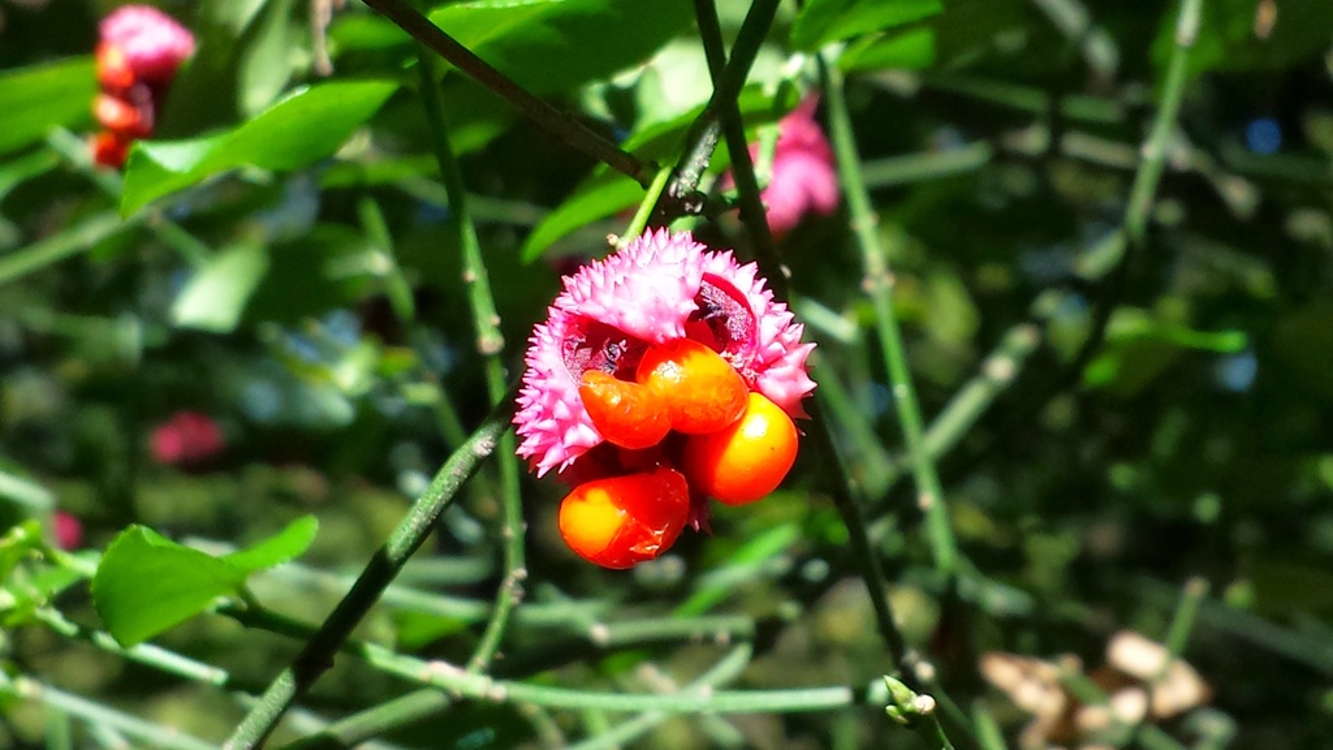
Operator: Estimate the cluster of red seeds located at (672, 451)'s real width, not how big it looks in the image.
Robot: ~1.4 centimetres.
Operator: Ignore everything else; how wide is the spiky pink husk located at (648, 318)?
Robot: ~1.6 centimetres.
Operator: What distance is the broad green leaf located at (624, 189) from the camera at?
Robot: ~13.6 centimetres.
